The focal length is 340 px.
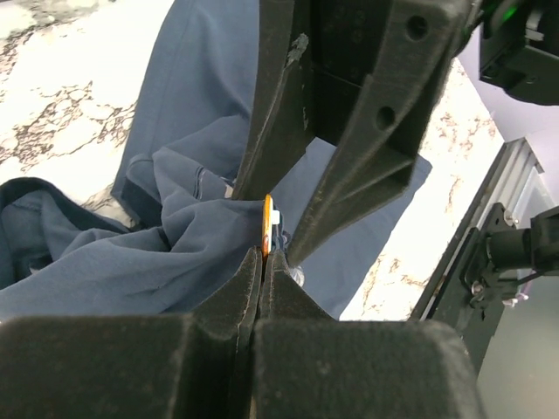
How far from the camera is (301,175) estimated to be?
381mm

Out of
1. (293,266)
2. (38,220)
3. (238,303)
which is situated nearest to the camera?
(238,303)

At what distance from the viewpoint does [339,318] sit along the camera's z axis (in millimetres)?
375

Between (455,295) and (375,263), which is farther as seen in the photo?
(455,295)

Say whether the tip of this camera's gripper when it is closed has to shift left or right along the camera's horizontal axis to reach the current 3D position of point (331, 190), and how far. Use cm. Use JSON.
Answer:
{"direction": "right", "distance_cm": 2.8}

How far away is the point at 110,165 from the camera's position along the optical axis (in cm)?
28.4

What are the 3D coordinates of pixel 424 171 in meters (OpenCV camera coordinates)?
(0.212, -0.063, 0.508)

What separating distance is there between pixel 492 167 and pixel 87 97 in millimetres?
660

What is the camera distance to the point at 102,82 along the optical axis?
29.3 cm

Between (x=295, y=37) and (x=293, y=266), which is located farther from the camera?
(x=293, y=266)

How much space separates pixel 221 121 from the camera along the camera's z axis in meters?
0.334

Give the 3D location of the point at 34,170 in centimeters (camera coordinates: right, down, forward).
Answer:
(-18.6, -3.2, 25.4)

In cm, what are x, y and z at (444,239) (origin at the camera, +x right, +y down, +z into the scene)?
(24.4, 3.9, 51.2)

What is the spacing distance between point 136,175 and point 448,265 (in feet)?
1.468

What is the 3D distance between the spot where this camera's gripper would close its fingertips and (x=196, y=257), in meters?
0.040

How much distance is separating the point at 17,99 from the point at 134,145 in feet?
0.287

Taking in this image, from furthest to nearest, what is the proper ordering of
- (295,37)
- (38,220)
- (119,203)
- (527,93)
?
(119,203)
(38,220)
(527,93)
(295,37)

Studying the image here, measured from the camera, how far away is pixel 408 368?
0.031m

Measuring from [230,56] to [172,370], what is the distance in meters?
0.372

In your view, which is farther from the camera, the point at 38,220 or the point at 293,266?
the point at 38,220

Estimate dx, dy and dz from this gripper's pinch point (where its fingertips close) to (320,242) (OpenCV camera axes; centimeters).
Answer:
(2.6, -0.4, 2.4)

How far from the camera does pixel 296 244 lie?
0.159 meters

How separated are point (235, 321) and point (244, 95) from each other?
0.316m

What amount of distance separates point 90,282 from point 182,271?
5.3 centimetres

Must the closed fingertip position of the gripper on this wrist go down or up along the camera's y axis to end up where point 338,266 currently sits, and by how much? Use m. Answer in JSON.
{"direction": "down", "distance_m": 0.041}

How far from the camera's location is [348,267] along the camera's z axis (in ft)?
1.298

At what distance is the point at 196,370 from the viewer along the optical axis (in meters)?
0.042
